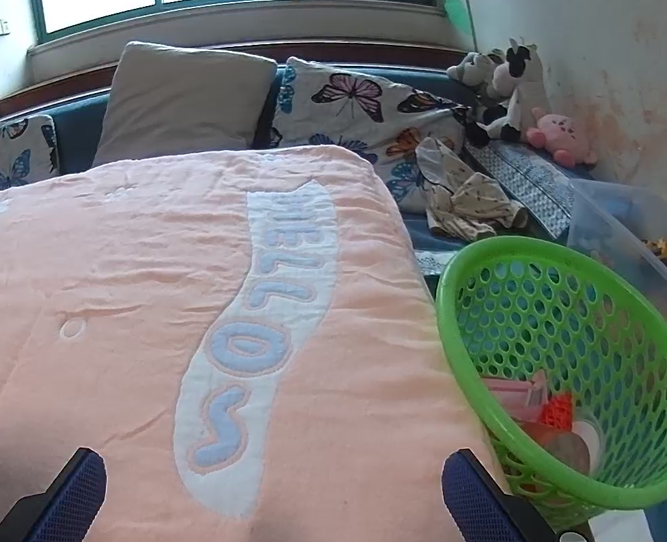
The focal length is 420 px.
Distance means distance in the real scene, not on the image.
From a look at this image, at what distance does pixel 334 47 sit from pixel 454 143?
63.2 centimetres

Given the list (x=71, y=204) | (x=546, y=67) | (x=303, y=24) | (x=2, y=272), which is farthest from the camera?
(x=303, y=24)

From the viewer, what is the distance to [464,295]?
35.0 cm

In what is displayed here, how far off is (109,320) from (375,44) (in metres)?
1.565

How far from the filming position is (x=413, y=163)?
1151 millimetres

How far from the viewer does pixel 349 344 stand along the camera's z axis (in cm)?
27.5

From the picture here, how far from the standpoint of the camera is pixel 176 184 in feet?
1.673

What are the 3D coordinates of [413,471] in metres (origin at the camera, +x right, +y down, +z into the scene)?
(0.044, 0.102, 0.198)

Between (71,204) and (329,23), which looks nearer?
(71,204)

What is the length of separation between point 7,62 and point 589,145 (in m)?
2.283

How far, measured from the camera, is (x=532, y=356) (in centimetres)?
43.4

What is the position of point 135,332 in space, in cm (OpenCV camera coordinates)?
(-14.3, 4.2, 27.7)

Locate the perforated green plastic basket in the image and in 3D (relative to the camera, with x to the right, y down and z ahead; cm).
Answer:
(630,331), at (30.6, 4.6, 34.5)

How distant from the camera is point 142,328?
0.282m

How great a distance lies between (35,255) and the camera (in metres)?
0.372

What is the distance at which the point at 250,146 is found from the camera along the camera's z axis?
124.2 cm

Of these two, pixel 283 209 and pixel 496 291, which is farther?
pixel 283 209

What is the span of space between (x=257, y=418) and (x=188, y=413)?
42 millimetres
